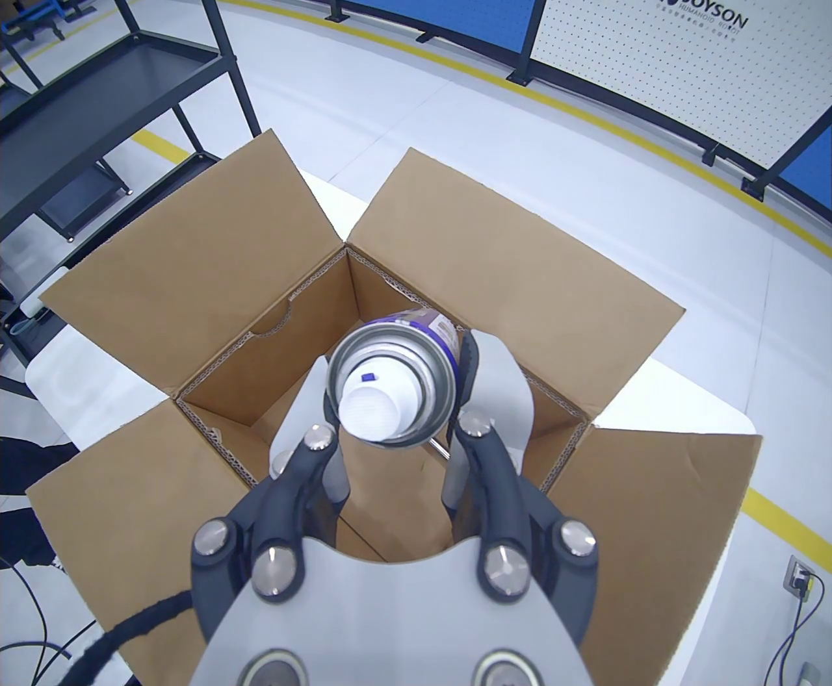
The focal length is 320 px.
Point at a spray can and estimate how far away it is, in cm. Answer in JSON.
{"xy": [390, 364], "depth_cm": 9.3}
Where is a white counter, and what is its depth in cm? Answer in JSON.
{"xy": [680, 403], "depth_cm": 44.0}
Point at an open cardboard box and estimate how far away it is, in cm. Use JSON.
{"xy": [520, 259], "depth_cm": 29.6}
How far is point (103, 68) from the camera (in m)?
0.595
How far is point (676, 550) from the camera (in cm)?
15.4
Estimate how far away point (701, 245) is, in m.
1.339
